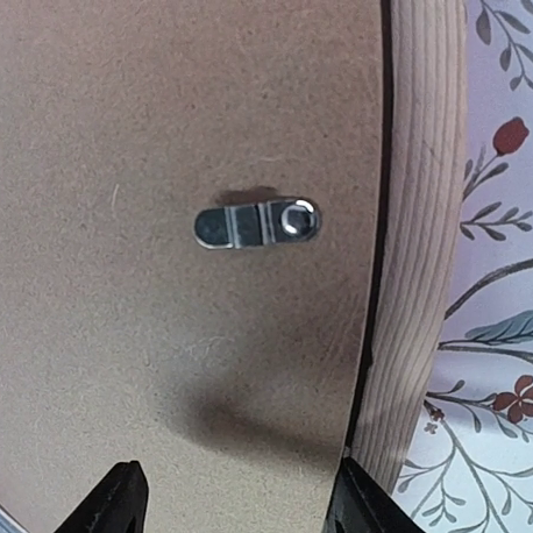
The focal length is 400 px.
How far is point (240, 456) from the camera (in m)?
0.126
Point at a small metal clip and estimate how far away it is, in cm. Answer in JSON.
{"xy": [285, 220], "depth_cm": 9.3}
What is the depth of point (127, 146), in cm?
11.4
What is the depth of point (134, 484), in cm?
9.0
